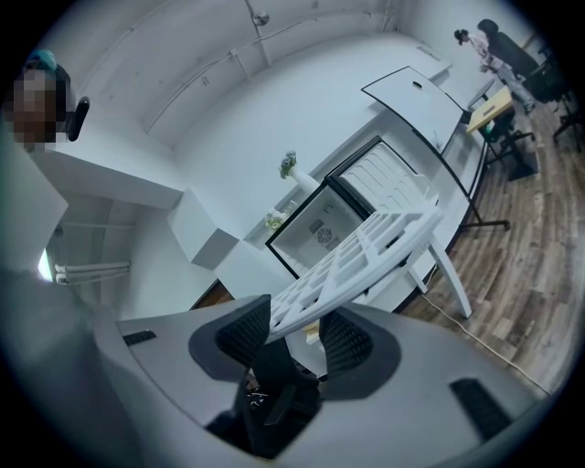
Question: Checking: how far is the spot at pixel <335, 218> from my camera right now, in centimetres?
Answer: 73 cm

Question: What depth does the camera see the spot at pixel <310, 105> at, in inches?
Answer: 40 in

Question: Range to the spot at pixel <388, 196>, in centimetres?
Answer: 48 cm

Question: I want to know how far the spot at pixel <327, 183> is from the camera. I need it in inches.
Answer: 20 in

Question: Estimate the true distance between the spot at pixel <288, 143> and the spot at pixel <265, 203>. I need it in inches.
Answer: 22 in

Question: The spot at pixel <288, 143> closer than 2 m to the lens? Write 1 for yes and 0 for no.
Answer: 1

